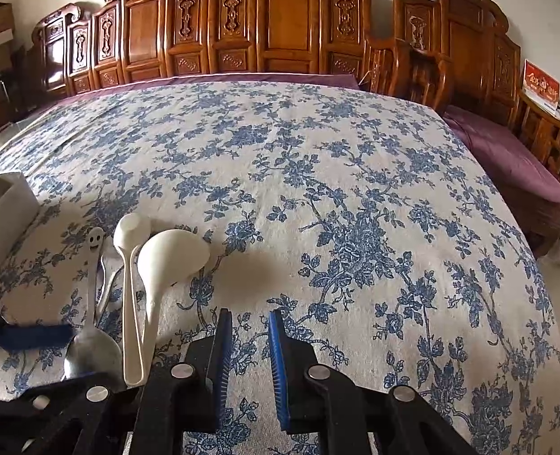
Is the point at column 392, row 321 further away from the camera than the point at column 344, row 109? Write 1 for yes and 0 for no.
0

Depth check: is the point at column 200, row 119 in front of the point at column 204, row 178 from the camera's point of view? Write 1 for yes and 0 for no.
0

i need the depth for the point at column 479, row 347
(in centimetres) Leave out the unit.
15.0

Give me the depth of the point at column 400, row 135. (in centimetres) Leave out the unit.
38.0

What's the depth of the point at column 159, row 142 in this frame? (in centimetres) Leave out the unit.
34.1

